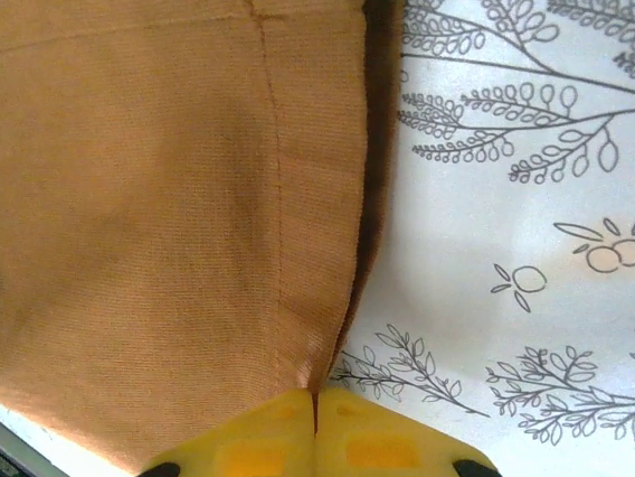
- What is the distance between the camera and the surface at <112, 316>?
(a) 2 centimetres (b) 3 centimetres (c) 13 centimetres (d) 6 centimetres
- c
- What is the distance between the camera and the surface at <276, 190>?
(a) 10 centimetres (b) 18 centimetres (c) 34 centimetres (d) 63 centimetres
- a
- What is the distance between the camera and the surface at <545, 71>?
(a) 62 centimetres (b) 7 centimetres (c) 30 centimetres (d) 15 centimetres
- b
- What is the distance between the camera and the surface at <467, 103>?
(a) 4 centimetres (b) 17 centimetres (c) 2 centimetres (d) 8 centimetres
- d
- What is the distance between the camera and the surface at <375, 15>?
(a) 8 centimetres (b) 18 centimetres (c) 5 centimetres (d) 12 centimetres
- a
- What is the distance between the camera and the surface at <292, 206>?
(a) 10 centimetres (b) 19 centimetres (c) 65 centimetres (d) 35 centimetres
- a
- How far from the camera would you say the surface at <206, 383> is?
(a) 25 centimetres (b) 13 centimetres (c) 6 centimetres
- b
